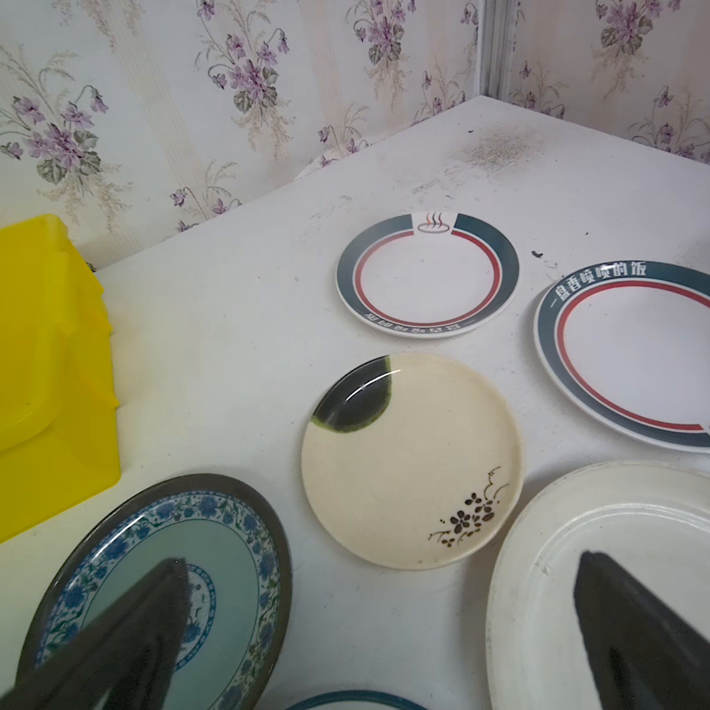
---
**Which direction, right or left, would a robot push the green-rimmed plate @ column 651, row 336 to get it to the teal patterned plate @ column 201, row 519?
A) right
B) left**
B)

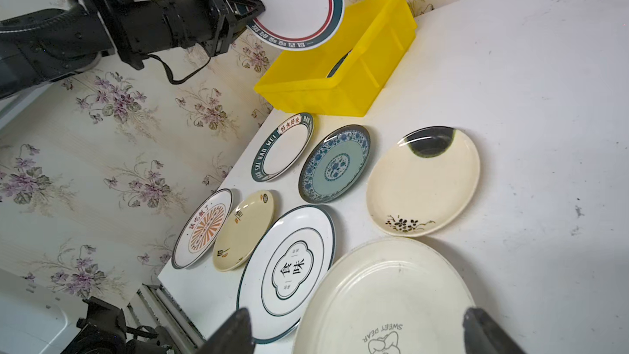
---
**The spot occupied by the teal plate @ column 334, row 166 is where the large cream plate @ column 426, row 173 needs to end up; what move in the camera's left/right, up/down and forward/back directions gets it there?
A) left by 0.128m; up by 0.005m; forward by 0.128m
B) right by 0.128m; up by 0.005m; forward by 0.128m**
A)

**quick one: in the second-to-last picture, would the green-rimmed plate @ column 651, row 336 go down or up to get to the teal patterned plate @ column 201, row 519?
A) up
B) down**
B)

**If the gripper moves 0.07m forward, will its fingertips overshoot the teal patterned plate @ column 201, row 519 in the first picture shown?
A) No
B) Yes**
A)

